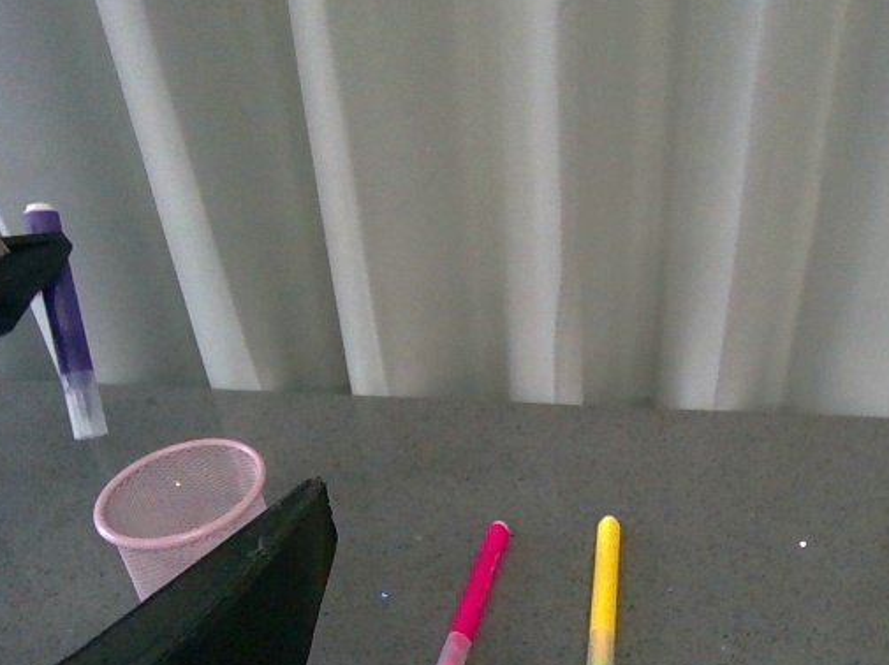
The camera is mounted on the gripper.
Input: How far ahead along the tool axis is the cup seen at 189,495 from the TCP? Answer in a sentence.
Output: To be level with the cup seen at 189,495, the gripper must still advance 24.6 centimetres.
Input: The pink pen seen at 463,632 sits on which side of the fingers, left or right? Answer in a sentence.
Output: For alignment with the pink pen seen at 463,632, the direction of travel is left.
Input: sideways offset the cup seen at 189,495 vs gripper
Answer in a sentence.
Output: Lining my fingers up with the cup seen at 189,495 takes a sideways move of 23.0 centimetres left.
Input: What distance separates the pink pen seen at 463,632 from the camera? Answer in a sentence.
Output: The depth of the pink pen seen at 463,632 is 41.5 centimetres.
